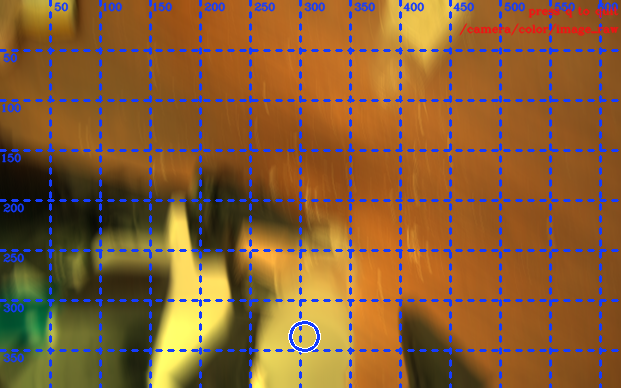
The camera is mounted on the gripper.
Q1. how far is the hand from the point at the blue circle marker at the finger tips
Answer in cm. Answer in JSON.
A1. {"estimate_cm": 1.4}

